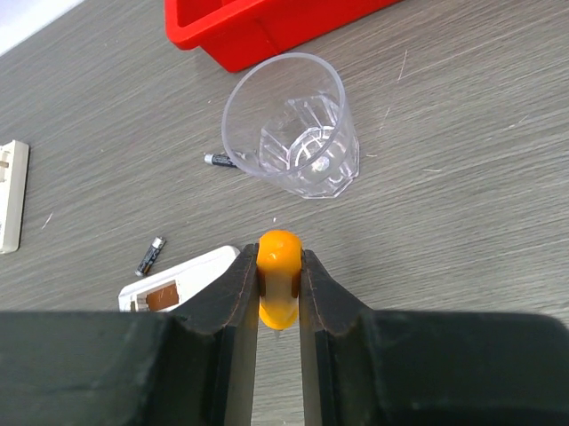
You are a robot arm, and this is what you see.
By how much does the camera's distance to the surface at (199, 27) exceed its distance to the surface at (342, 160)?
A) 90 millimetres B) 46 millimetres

B

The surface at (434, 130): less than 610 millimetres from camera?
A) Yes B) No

A

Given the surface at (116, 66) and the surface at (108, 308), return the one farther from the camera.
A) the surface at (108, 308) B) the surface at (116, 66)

B

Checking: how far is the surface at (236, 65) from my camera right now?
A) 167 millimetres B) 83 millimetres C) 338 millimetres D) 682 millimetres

C

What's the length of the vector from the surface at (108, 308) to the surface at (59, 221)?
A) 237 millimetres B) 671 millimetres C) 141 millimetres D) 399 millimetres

C

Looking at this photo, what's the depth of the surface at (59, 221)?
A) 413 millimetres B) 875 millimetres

A

